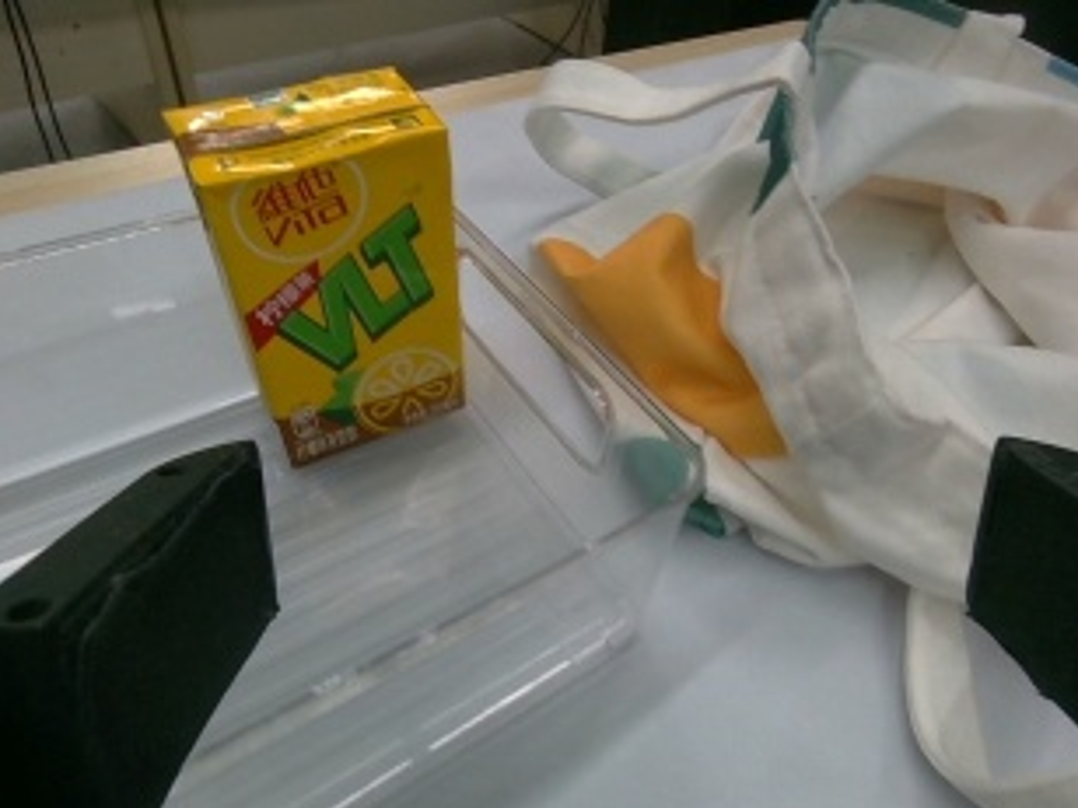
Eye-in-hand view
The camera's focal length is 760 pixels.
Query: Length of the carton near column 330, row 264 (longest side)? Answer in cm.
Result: around 11.4 cm
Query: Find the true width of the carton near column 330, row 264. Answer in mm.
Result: About 64 mm, judging by the image.
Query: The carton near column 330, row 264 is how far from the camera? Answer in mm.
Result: The camera is 208 mm from the carton near column 330, row 264.
